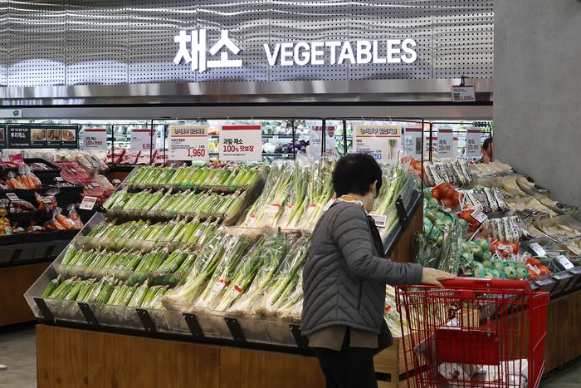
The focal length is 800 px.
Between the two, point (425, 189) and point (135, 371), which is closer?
point (135, 371)

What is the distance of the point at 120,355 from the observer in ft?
14.6

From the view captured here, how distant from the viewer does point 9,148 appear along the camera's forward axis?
897 cm

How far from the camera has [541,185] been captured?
25.4 ft

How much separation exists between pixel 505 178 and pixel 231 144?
319 cm

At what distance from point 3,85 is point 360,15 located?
5963 mm

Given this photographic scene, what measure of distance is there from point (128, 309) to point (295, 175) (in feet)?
4.04

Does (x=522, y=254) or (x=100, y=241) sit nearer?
(x=100, y=241)

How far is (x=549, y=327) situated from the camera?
19.2ft

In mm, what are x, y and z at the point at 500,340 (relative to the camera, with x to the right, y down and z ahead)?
(748, 521, 2863)

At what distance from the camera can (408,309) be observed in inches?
113

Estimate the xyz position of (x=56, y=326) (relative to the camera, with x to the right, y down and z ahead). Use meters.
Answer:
(-1.37, 0.77, 4.67)

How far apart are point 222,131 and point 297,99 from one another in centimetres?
531

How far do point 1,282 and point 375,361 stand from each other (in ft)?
13.9

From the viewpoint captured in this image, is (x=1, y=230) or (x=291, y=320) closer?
(x=291, y=320)

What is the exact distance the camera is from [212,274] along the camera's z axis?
4344mm

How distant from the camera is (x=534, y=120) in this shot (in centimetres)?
781

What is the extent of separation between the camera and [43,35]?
490 inches

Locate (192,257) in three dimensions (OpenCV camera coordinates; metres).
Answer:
(-0.56, 0.36, 4.56)

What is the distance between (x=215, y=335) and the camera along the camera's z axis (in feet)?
13.7

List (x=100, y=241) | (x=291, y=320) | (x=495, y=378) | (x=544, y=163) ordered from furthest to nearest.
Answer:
(x=544, y=163), (x=100, y=241), (x=291, y=320), (x=495, y=378)

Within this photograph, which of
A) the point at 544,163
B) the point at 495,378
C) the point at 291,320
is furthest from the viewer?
the point at 544,163

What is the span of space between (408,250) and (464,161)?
257 cm
